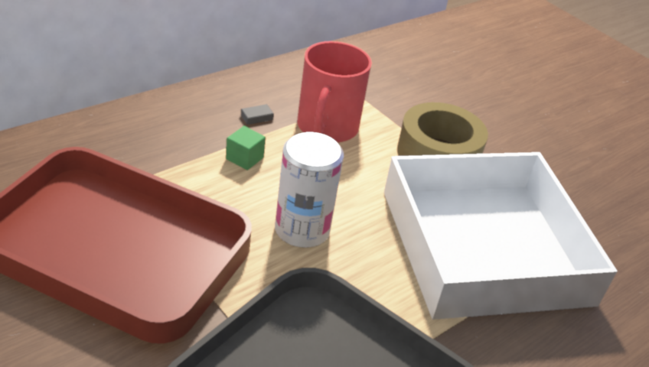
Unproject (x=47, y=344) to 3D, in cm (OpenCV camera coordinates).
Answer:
(-26.7, 15.6, 72.7)

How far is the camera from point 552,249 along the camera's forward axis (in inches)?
35.88

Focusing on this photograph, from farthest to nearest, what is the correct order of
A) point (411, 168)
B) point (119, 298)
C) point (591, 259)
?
point (411, 168)
point (591, 259)
point (119, 298)

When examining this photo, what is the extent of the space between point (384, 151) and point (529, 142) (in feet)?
0.731

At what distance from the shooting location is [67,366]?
711 mm

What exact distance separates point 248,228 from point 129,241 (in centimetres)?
13.3

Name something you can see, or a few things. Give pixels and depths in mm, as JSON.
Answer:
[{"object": "block", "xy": [257, 114], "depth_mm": 1039}]

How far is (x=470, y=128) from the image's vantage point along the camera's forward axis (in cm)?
101.9

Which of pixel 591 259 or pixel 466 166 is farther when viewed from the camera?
pixel 466 166

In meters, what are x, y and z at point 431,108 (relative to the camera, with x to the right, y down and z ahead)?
(0.147, -0.102, 1.034)

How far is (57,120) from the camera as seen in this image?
99.5 cm

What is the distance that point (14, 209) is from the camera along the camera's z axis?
85.3 centimetres

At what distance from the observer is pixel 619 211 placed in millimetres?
992

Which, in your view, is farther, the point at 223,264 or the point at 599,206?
the point at 599,206

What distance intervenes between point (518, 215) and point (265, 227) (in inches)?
12.66

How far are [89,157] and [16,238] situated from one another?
0.442ft

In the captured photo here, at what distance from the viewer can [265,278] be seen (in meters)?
0.823

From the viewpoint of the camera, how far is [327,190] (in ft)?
2.668
